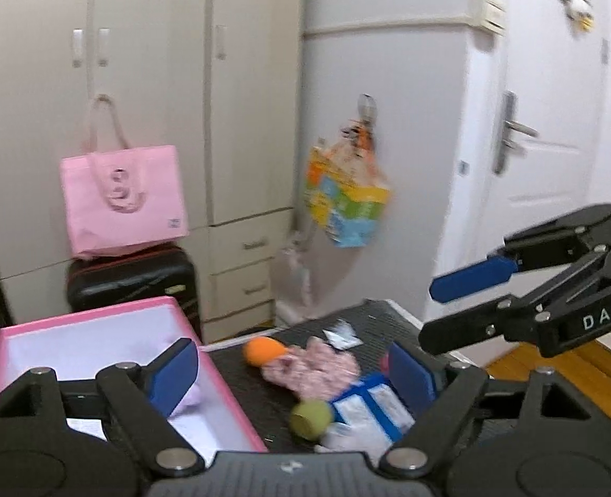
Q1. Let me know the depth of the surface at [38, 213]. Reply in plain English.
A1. The z-distance from the camera to the surface at [38, 213] is 88.1 centimetres.

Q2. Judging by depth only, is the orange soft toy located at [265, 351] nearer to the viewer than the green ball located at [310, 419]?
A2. No

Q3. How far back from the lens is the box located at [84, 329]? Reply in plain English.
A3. The estimated depth of the box located at [84, 329] from the camera is 37.6 centimetres.

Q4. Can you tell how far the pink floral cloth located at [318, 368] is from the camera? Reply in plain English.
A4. Relative to the camera, the pink floral cloth located at [318, 368] sits at a depth of 45.0 centimetres.

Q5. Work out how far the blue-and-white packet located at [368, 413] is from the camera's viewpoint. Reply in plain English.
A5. Looking through the camera, the blue-and-white packet located at [368, 413] is about 41.0 centimetres away.

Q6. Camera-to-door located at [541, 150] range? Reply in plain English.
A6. The range from the camera to the door located at [541, 150] is 104.2 centimetres.

